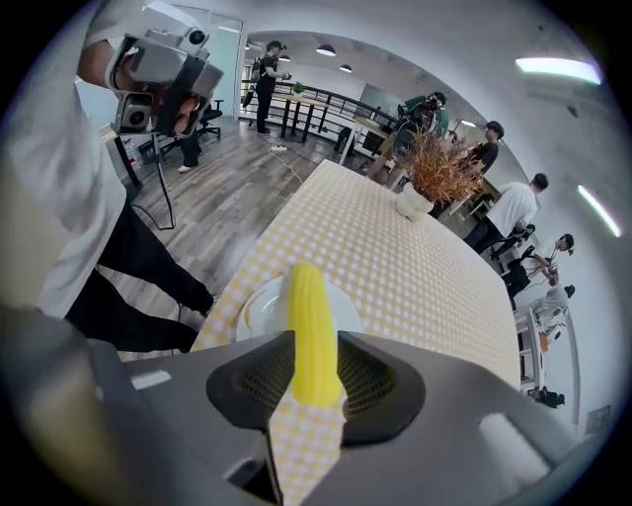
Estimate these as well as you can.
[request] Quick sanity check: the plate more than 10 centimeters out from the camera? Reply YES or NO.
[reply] YES
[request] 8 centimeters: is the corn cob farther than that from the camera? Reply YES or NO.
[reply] YES
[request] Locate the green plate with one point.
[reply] No green plate in view
